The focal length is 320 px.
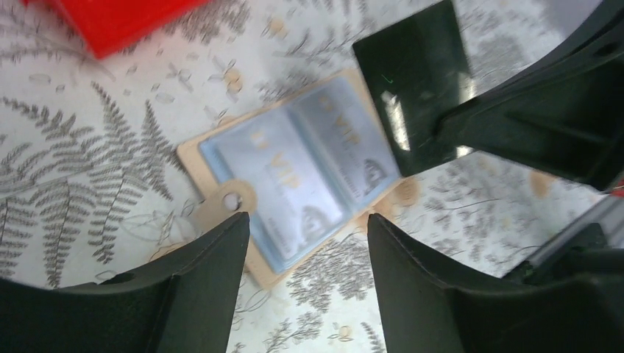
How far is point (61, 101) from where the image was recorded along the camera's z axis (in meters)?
0.168

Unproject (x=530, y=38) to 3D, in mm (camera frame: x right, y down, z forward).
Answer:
(314, -205, 453)

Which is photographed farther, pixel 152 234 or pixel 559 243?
pixel 559 243

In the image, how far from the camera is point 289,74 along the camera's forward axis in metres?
0.242

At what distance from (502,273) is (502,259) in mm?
13

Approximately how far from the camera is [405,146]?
187 millimetres

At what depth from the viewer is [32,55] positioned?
0.166 meters

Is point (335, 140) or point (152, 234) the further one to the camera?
point (335, 140)

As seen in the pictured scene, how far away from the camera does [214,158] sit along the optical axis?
0.194 meters

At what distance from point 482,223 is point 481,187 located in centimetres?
3.8

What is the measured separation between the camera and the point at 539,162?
174 millimetres

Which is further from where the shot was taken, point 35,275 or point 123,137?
point 123,137

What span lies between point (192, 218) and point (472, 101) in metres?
0.173

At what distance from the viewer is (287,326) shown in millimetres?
201

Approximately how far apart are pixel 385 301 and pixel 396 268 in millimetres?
23

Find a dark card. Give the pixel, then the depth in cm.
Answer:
[412,81], 17.0 cm

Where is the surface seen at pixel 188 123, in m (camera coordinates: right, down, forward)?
(-0.079, -0.036, 0.198)

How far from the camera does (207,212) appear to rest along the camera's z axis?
19.0 centimetres
